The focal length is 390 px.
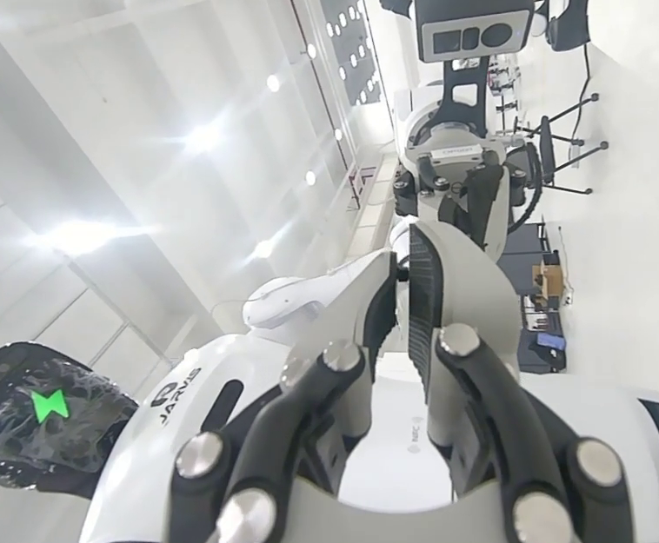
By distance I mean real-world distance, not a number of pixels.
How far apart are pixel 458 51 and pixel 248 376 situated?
0.437 meters

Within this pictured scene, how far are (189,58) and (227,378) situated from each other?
608.7 centimetres

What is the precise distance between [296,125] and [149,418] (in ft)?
23.148

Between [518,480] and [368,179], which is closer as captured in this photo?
[518,480]

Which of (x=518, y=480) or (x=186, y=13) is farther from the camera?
(x=186, y=13)

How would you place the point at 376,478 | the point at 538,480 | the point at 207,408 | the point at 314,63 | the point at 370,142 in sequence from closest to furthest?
the point at 538,480 < the point at 376,478 < the point at 207,408 < the point at 314,63 < the point at 370,142

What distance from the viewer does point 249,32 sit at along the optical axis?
6.169 meters

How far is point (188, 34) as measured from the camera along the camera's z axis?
5.484 metres

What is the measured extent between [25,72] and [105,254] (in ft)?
6.486

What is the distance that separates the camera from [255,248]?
650.4cm

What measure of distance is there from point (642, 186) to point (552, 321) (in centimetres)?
299.5

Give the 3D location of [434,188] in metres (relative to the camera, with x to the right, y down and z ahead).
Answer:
(0.070, -0.055, 0.242)

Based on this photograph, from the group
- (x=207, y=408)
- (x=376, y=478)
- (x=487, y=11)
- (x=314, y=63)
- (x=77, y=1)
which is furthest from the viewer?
(x=314, y=63)

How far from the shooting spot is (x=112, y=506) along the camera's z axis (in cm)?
45.0

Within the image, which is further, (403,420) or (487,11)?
(403,420)

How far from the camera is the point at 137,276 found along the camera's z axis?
543.0 cm

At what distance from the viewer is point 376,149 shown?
26.400 ft

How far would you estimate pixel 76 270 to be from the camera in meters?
4.944

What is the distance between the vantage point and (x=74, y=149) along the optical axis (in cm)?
468.7

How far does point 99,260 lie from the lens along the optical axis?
509.5 cm

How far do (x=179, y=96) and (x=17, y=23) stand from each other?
1579 millimetres

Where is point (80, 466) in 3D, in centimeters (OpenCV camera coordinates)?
(-30.4, 24.5, 57.6)

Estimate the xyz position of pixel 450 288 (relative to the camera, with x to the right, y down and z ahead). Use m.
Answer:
(0.034, 0.004, 0.101)
